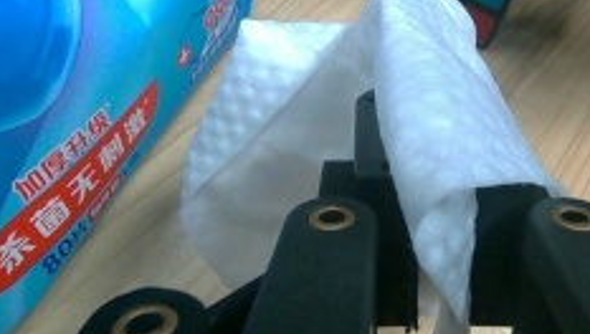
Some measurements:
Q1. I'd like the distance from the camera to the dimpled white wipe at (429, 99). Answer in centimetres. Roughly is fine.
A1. Roughly 9 cm

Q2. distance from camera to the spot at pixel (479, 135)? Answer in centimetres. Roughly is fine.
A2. Roughly 8 cm

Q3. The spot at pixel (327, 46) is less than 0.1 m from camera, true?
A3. No

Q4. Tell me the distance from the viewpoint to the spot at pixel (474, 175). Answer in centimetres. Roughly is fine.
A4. Roughly 8 cm

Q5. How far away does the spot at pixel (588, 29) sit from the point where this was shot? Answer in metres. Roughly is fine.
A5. Roughly 0.23 m

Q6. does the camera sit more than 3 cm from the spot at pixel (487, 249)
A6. Yes

